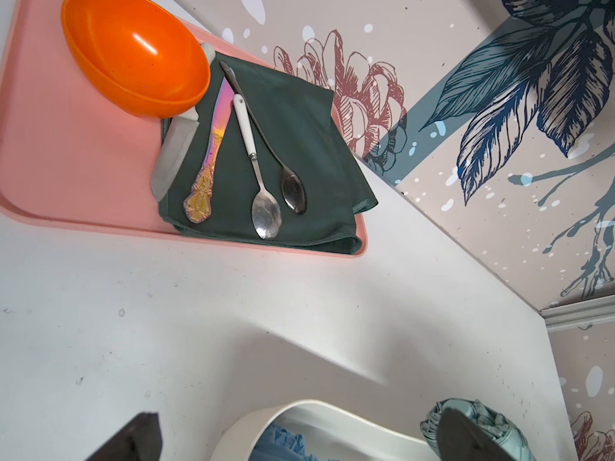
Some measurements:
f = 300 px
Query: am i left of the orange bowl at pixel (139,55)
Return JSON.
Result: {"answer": false}
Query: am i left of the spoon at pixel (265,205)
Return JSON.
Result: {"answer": false}
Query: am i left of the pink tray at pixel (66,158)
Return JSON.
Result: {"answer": false}
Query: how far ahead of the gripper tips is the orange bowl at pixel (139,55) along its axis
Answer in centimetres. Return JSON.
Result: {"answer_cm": 25.9}
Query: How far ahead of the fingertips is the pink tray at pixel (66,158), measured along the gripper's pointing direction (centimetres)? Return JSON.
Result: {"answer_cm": 18.1}
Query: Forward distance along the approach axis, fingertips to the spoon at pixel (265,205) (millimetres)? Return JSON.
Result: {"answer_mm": 251}
